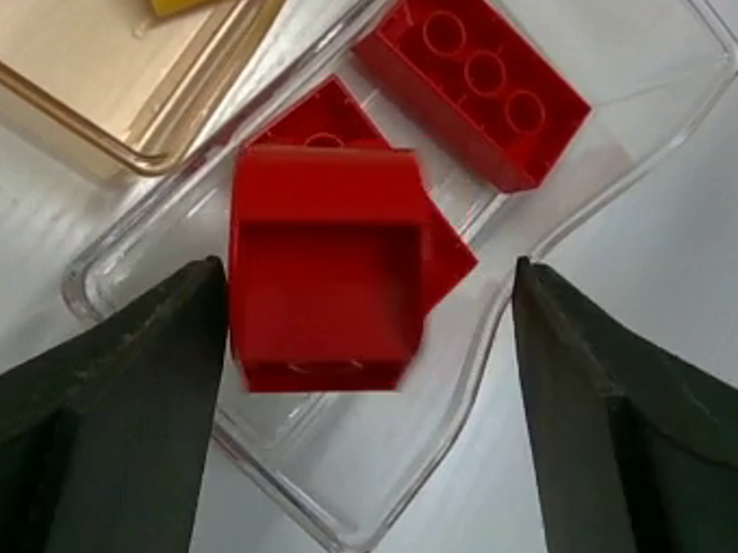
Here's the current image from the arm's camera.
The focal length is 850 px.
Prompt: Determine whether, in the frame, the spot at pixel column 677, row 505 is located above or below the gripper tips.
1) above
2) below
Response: 2) below

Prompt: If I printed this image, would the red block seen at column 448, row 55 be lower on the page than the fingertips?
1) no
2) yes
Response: 1) no

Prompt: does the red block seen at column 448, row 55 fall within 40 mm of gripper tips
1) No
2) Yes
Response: 1) No

